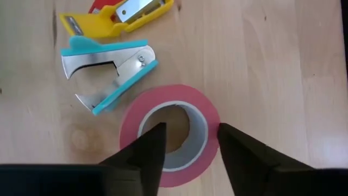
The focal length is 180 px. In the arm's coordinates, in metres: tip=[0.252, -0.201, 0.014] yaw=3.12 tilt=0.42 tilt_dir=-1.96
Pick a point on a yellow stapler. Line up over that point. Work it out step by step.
Yellow stapler: pixel (117, 13)
Spot straight below the gripper: (184, 126)
Offset right in the image ≈ -0.048 m
Offset up in the image ≈ 0.076 m
Image right, in the arm's axes = (cos(yaw), sin(yaw)) = (cos(3.12), sin(3.12)) = (-1.000, 0.022)
Image up, in the arm's axes = (-sin(yaw), cos(yaw)) = (-0.022, -1.000)
Move = offset right × image right + offset up × image up = -0.048 × (-1.000, 0.022) + 0.076 × (-0.022, -1.000) = (0.046, -0.077) m
Goal = tip + move = (0.252, -0.201) + (0.046, -0.077) = (0.298, -0.278) m
Distance to move = √(0.046² + (-0.077)²) = 0.090 m
Already lined up (within 0.02 m)? 0.090 ≥ 0.02, so no
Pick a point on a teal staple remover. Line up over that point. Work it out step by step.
Teal staple remover: pixel (130, 65)
Spot straight below the gripper: (184, 126)
Offset right in the image ≈ -0.039 m
Offset up in the image ≈ 0.042 m
Image right, in the arm's axes = (cos(yaw), sin(yaw)) = (cos(3.12), sin(3.12)) = (-1.000, 0.022)
Image up, in the arm's axes = (-sin(yaw), cos(yaw)) = (-0.022, -1.000)
Move = offset right × image right + offset up × image up = -0.039 × (-1.000, 0.022) + 0.042 × (-0.022, -1.000) = (0.038, -0.043) m
Goal = tip + move = (0.252, -0.201) + (0.038, -0.043) = (0.290, -0.244) m
Distance to move = √(0.038² + (-0.043)²) = 0.057 m
Already lined up (within 0.02 m)? 0.057 ≥ 0.02, so no
